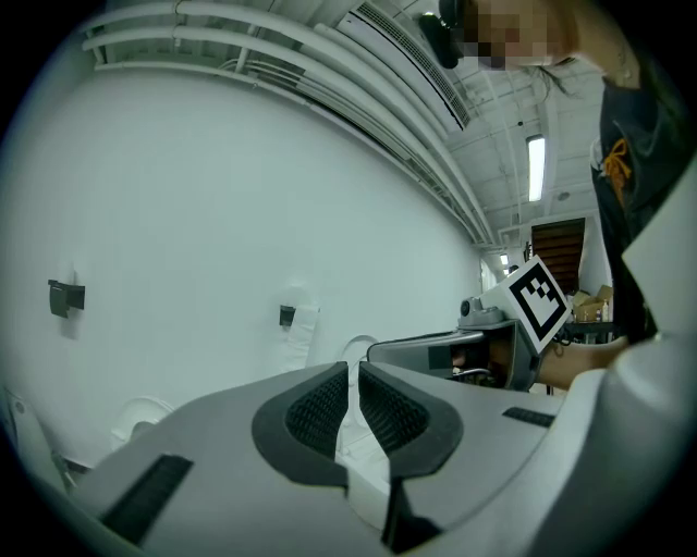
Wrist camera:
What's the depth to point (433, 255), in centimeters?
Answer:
around 184.7 centimeters
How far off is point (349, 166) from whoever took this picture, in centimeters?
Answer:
around 112.0 centimeters
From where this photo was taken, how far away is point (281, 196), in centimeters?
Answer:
around 78.7 centimeters
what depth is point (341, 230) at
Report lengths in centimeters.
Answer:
around 102.1 centimeters
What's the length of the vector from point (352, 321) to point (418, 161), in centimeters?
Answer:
around 177.1 centimeters
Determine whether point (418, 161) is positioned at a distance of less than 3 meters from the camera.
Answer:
yes
